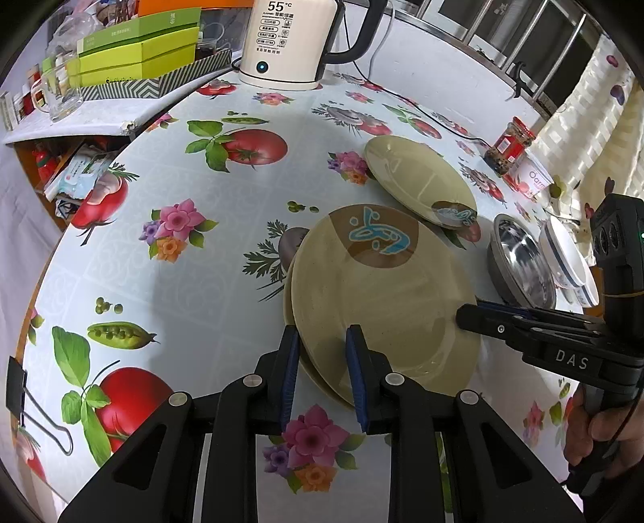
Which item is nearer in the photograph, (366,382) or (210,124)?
(366,382)

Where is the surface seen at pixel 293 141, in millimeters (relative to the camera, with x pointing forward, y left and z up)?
(240, 29, 138)

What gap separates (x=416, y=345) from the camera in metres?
0.15

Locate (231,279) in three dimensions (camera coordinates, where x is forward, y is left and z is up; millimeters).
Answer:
(154, 58, -6)

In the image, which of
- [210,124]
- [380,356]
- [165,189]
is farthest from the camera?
[210,124]

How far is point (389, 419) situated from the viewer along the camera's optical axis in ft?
0.21

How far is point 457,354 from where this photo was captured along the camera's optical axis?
15.0 centimetres

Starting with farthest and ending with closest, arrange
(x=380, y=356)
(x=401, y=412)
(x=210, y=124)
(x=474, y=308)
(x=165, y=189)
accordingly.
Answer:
(x=210, y=124) > (x=165, y=189) > (x=474, y=308) > (x=380, y=356) > (x=401, y=412)

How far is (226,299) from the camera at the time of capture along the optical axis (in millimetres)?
147

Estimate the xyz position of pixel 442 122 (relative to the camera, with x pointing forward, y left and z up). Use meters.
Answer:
(0.454, -0.286, 0.348)

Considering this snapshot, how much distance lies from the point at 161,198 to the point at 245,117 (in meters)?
0.15

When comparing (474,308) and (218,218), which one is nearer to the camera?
(474,308)

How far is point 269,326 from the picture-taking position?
0.15 metres

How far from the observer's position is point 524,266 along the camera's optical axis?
0.24 meters

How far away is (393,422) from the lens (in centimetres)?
6.5

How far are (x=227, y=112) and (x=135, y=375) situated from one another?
0.29m

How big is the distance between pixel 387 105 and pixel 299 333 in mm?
471

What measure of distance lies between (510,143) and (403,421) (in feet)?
1.83

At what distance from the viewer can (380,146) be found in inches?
10.05

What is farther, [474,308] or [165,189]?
[165,189]

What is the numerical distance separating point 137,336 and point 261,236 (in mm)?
111

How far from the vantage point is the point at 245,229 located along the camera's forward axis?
17.3cm

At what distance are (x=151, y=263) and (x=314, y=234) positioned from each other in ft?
0.37
